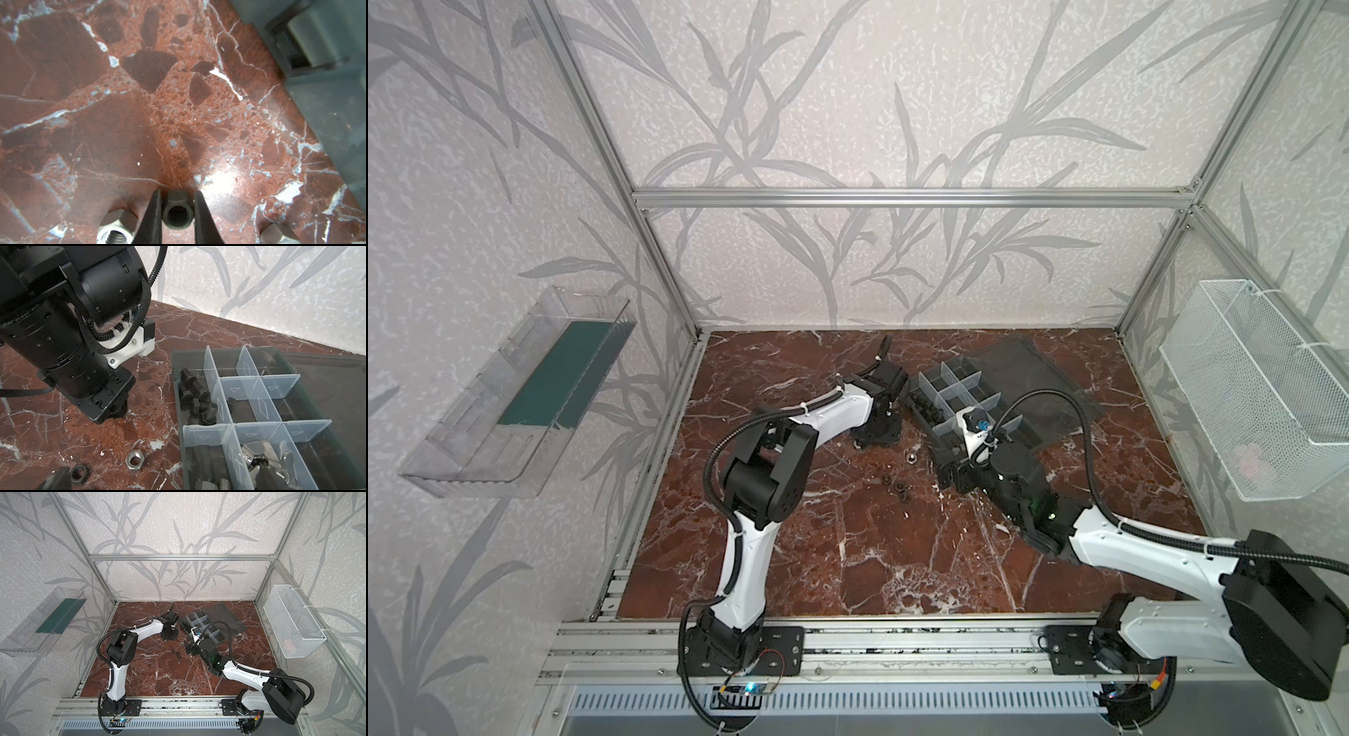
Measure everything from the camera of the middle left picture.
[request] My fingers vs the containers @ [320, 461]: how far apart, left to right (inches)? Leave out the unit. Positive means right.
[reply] 8.5
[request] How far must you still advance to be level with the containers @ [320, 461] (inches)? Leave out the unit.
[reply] 4.3
